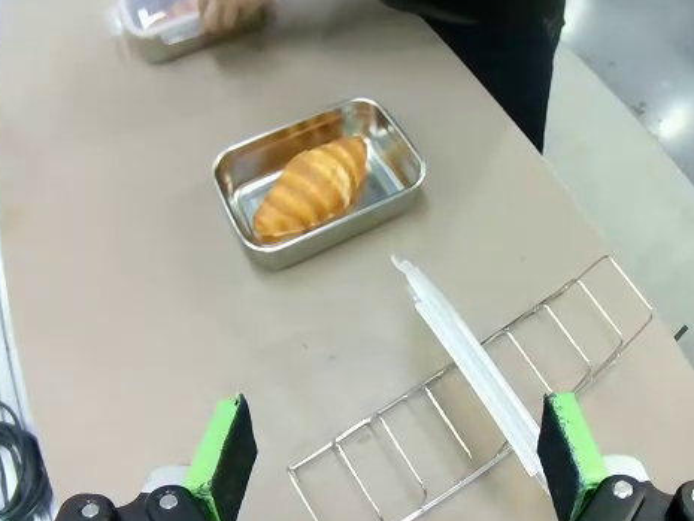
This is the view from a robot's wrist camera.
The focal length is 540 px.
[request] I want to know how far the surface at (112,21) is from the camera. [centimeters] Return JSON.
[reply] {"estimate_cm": 70.0}
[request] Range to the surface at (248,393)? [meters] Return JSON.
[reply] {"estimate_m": 0.462}
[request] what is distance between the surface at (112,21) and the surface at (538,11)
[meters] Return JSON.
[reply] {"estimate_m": 0.615}
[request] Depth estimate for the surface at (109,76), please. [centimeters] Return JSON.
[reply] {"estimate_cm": 64.5}
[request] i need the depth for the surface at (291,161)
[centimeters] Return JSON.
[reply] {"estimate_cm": 52.0}
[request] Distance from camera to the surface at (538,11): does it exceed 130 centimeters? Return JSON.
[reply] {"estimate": false}
